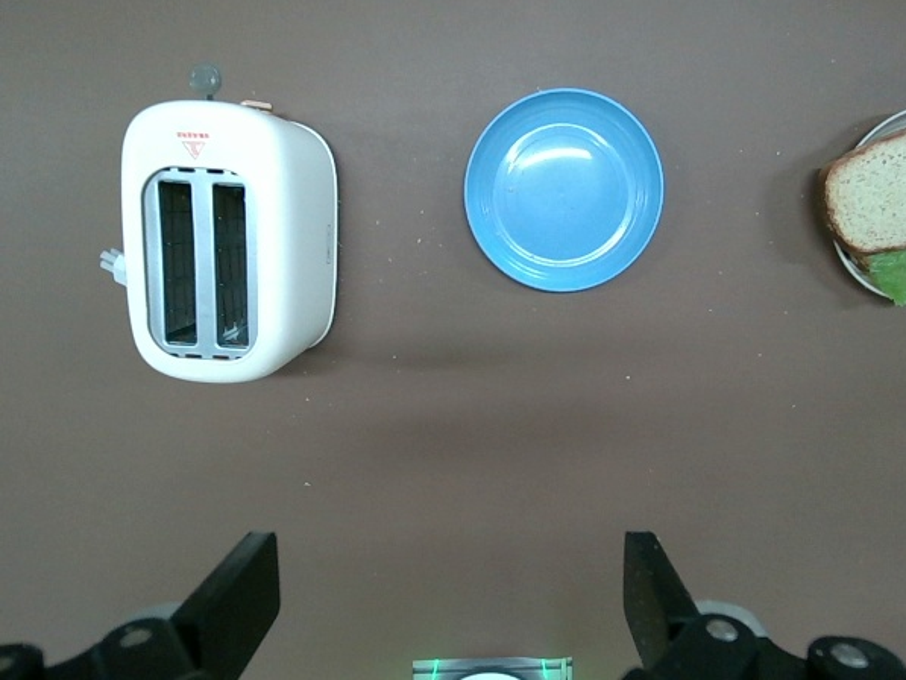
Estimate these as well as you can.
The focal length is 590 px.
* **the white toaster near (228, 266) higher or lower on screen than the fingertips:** higher
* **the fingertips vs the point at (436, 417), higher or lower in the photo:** lower
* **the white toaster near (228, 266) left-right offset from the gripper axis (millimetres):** left 206
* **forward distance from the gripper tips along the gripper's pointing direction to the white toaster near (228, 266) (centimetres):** 32.6
